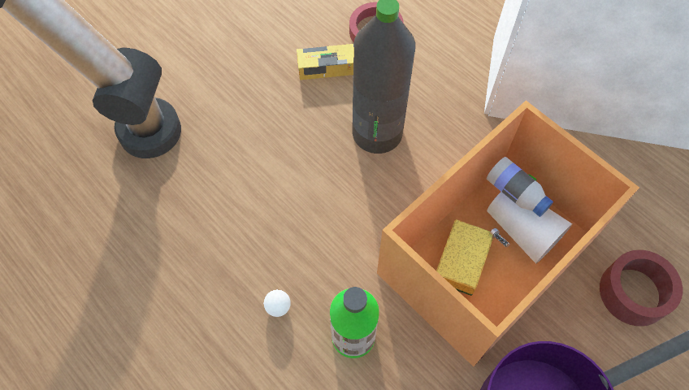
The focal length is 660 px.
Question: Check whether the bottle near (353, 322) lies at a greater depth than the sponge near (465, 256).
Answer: nope

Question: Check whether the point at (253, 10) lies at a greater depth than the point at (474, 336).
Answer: yep

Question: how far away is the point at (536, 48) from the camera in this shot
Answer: The camera sees the point at (536, 48) at a depth of 987 millimeters.

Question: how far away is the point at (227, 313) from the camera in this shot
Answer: In camera coordinates, the point at (227, 313) has a depth of 1003 millimeters.

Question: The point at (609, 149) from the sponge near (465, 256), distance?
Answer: Measured point to point, the point at (609, 149) and the sponge near (465, 256) are 345 millimeters apart.

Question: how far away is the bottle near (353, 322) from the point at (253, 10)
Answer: The vector from the point at (253, 10) to the bottle near (353, 322) has a length of 697 millimeters.

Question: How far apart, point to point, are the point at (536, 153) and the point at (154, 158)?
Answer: Measured in 3D, the distance from the point at (536, 153) to the point at (154, 158) is 628 millimeters.

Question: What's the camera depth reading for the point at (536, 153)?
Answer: The point at (536, 153) has a depth from the camera of 1023 millimeters.

